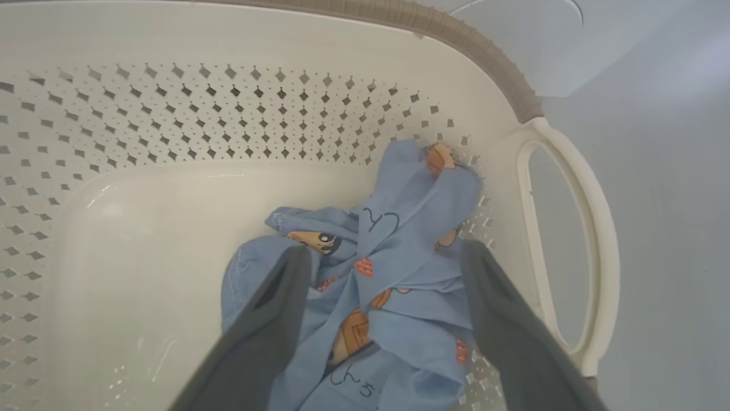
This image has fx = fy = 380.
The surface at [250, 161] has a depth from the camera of 25.7 centimetres.
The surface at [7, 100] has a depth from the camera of 18.1 centimetres.
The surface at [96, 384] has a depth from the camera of 24.1 centimetres.
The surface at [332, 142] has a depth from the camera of 24.1 centimetres.
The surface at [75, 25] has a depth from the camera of 15.9 centimetres.
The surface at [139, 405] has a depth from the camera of 24.3 centimetres.
